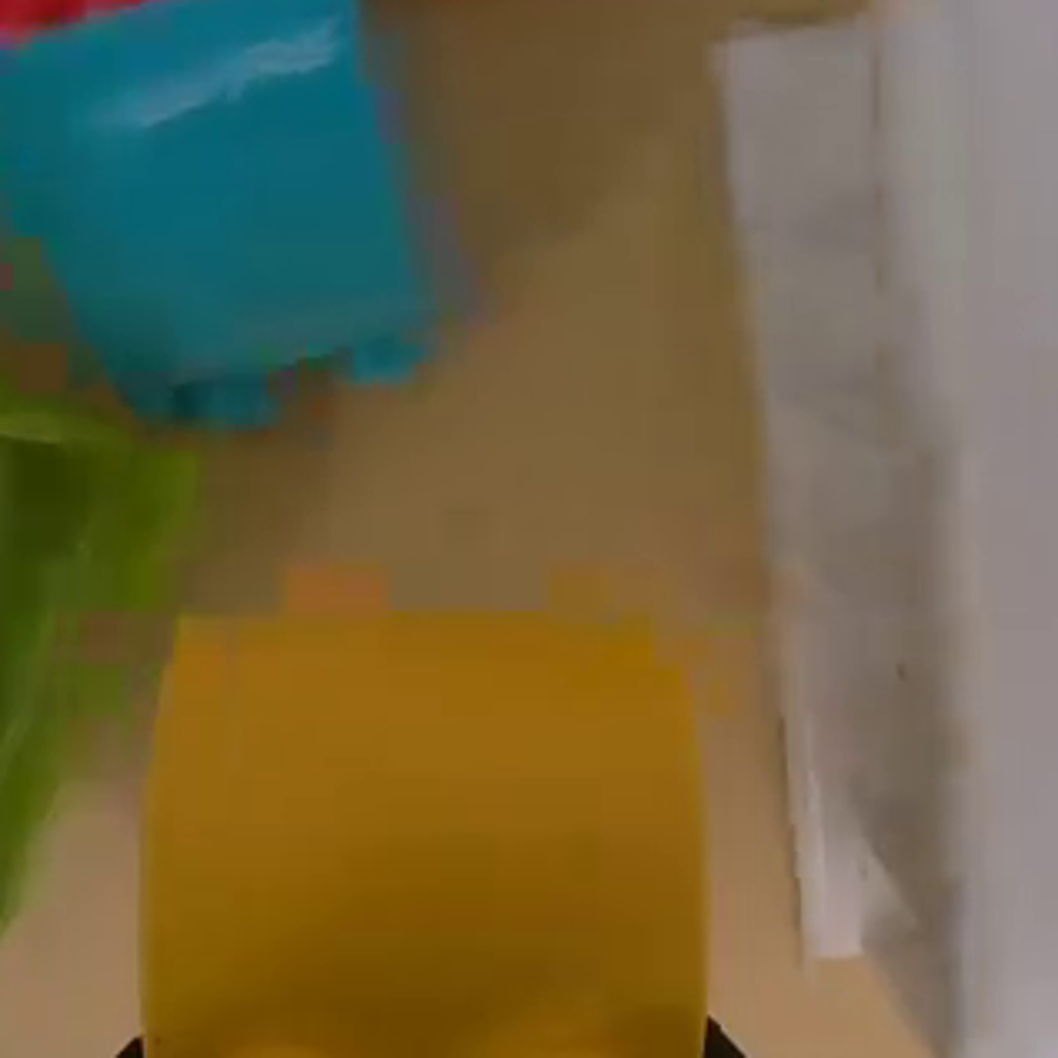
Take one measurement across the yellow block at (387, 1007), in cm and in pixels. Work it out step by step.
Actual span: about 3.2 cm
Edge pixels: (145, 1007), (702, 1007)
Apparent span = 702 - 145 = 557 px
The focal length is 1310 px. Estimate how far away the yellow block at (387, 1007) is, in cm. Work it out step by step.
Distance from the camera = focal length * actual span / apparent span = 1310 * 3.2 / 557 = 7.5 cm
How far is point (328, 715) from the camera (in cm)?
8.0
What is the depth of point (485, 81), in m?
0.12
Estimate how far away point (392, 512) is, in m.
0.14
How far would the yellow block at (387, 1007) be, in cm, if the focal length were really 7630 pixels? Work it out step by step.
Distance from the camera = focal length * actual span / apparent span = 7630 * 3.2 / 557 = 43.8 cm
